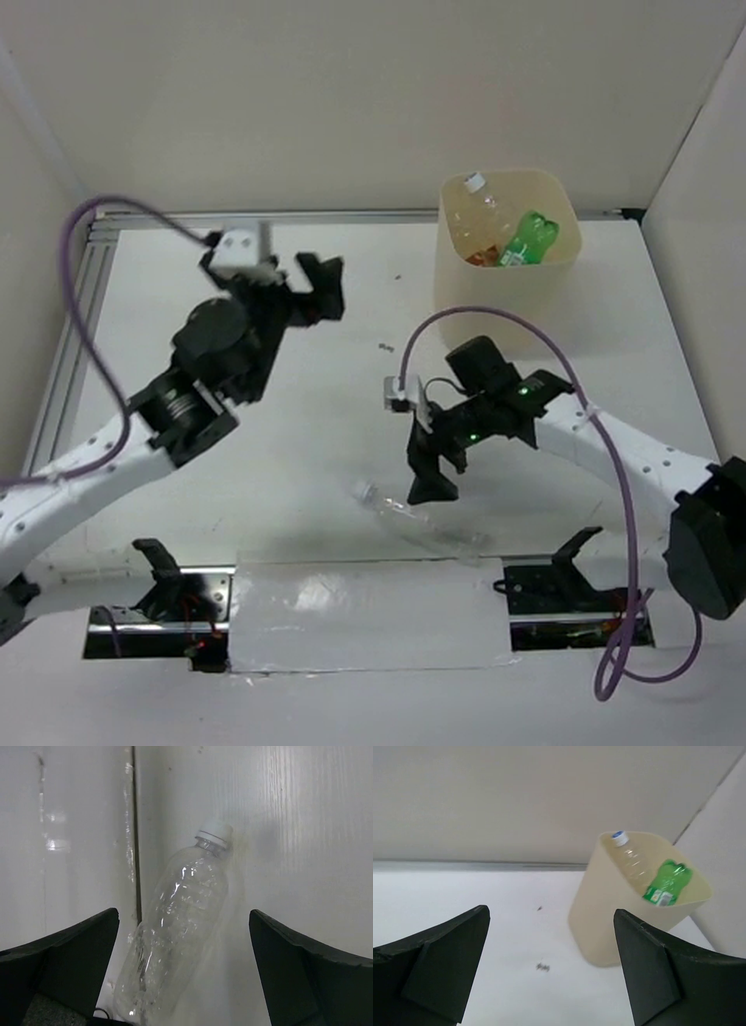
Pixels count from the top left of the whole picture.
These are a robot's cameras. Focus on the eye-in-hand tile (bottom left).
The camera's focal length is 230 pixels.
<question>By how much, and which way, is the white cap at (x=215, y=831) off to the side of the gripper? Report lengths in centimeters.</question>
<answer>2.7 cm right, roughly.</answer>
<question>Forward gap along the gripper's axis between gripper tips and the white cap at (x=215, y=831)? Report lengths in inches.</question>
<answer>3.5 in in the pointing direction.</answer>
